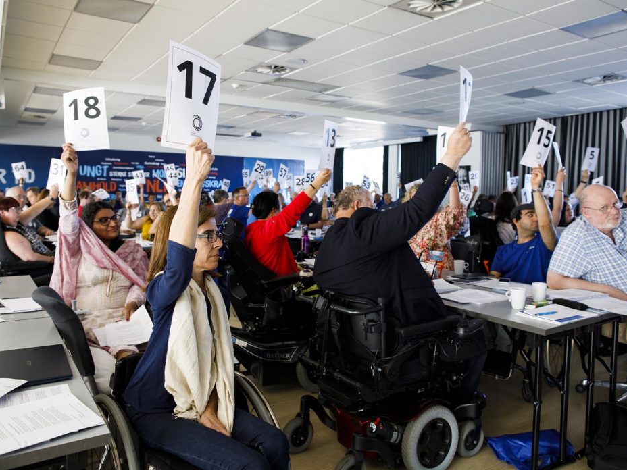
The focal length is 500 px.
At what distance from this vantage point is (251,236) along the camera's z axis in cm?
338

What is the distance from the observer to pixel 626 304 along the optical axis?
2455 millimetres

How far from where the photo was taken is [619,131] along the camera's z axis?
10194 millimetres

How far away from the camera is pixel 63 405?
1.25 m

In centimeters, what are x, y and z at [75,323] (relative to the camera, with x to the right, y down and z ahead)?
(-81, 30, 173)

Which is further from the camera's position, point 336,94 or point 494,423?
point 336,94

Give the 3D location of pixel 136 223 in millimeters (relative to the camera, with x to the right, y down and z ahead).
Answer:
(-2600, -164, 7387)

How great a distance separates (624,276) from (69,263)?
3.02 metres

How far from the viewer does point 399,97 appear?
29.8 ft

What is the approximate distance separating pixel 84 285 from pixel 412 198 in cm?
170

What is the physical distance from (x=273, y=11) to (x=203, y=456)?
175 inches

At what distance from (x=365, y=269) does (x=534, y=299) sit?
95 cm

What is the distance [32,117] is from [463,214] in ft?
37.5

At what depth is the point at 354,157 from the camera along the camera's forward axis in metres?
18.2

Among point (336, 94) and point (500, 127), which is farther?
point (500, 127)

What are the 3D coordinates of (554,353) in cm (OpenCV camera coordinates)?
(153, 75, 314)

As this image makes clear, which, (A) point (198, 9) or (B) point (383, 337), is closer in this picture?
(B) point (383, 337)

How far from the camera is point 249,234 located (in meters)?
3.40

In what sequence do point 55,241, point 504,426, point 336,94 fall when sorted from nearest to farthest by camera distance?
point 504,426 < point 55,241 < point 336,94

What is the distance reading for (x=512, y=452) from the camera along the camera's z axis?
2.41m

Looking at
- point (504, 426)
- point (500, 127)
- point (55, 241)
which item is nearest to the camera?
point (504, 426)

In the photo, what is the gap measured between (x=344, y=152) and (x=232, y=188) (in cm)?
432

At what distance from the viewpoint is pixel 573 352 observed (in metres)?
3.77
